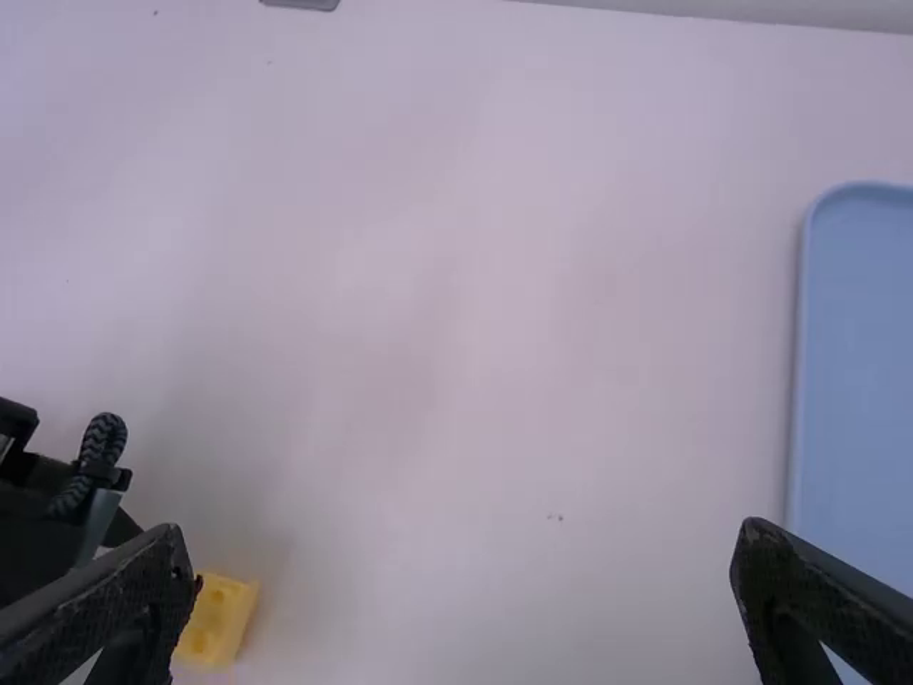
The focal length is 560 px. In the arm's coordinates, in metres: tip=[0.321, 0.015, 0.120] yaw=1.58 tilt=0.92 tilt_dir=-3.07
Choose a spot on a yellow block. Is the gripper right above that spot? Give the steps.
Yellow block: pixel (218, 621)
Spot straight below the gripper: (495, 599)
Gap right in the picture: about -0.111 m
Gap up in the picture: about -0.008 m
Picture right, in the arm's axes = (cos(yaw), sin(yaw)) = (cos(1.58), sin(1.58)) = (-0.009, 1.000)
Picture up, in the arm's axes = (-sin(yaw), cos(yaw)) = (-1.000, -0.009)
Move = gap right * picture right + gap up * picture up = -0.111 * (-0.009, 1.000) + (-0.008) * (-1.000, -0.009) = (0.009, -0.111) m
Goal = tip + move = (0.321, 0.015) + (0.009, -0.111) = (0.330, -0.096) m
Length of the move = sqrt(0.009^2 + (-0.111)^2) = 0.111 m
Lined up (within 0.02 m)? 0.111 >= 0.02, so no
